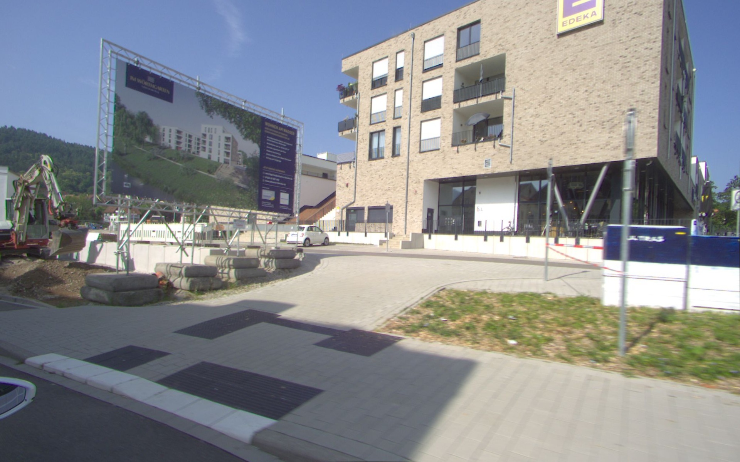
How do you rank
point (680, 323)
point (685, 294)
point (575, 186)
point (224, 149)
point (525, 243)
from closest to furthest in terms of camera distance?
point (680, 323)
point (685, 294)
point (224, 149)
point (525, 243)
point (575, 186)

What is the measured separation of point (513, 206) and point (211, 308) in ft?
78.6

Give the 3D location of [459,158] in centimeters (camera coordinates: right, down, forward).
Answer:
(653, -559, 2774)

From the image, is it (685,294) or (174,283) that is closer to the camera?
(685,294)

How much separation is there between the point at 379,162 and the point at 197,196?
938 inches

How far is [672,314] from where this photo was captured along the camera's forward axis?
19.4ft

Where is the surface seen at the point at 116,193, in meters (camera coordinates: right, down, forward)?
(-5.86, -0.99, 8.75)

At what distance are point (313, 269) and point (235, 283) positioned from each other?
279cm

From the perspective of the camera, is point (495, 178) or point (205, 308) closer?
point (205, 308)

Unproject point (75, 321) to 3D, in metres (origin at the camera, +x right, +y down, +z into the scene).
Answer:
(-5.04, 1.38, 6.47)

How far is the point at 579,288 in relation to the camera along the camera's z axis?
8.02 meters

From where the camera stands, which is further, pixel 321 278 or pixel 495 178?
pixel 495 178

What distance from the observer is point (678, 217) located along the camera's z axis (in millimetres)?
43857

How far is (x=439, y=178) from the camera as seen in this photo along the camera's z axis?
1135 inches

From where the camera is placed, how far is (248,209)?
12.1 m

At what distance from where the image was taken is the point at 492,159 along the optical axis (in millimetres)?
25953

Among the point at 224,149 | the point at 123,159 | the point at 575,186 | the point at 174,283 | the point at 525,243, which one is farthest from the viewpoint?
the point at 575,186

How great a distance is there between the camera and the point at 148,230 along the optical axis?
2091 centimetres

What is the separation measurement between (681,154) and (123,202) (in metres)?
34.8

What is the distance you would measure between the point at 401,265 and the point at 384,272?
115cm

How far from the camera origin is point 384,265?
11.6 metres

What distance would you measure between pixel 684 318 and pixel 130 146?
11430 mm

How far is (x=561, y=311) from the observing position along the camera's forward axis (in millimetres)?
6150
